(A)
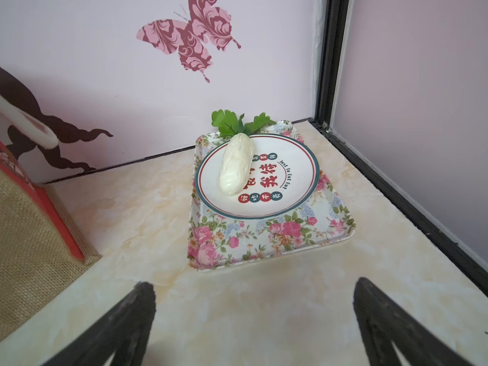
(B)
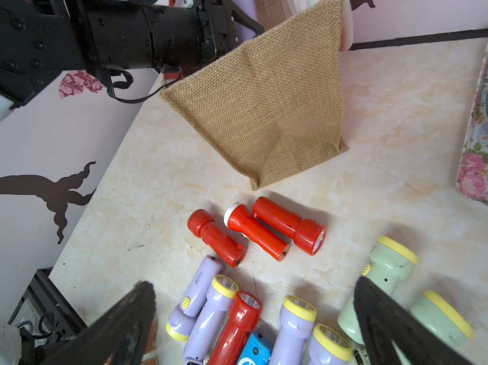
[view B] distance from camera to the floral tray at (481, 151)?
26.7 cm
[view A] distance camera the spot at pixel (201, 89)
46.2 cm
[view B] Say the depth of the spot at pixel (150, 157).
59.3 cm
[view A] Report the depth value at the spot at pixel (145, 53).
40.3 cm
